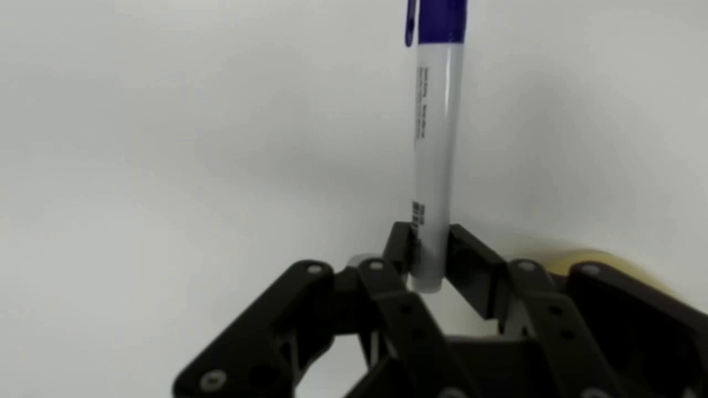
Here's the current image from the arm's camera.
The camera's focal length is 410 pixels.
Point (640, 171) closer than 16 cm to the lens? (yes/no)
No
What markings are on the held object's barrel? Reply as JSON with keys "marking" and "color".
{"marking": "small printed text and a code-like block", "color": "black"}
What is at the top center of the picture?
A purple marker cap
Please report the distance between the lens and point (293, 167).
27.4 cm
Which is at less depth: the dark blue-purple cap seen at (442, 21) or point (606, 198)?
The dark blue-purple cap seen at (442, 21)
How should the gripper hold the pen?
Grip the barrel gently but firmly
